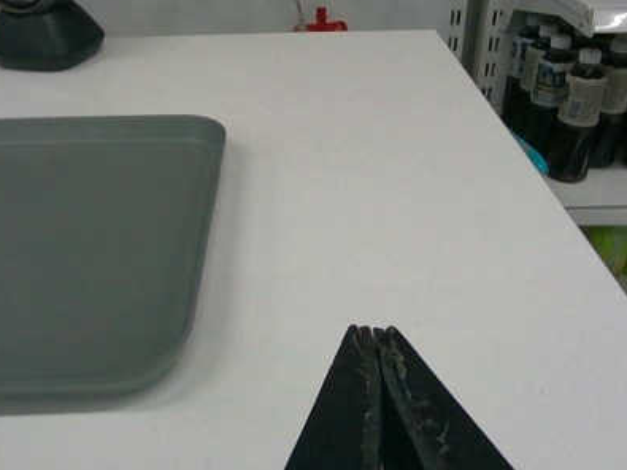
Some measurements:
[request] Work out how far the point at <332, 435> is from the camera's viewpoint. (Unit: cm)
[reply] 8 cm or so.
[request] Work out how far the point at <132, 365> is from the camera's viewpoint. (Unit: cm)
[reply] 28 cm or so.
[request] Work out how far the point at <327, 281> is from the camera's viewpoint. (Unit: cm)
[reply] 33 cm or so.
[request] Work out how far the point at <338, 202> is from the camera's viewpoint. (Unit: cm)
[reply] 40 cm or so.
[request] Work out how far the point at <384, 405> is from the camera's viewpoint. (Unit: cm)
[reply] 8 cm or so.
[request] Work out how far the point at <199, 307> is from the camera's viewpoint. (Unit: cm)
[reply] 31 cm or so.
